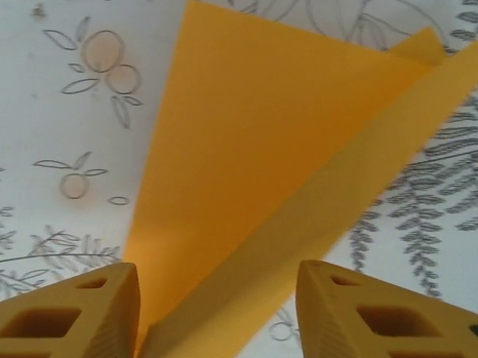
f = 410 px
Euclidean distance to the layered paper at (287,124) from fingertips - 5 cm.
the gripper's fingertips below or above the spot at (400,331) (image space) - Above.
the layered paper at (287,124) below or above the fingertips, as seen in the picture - Above.
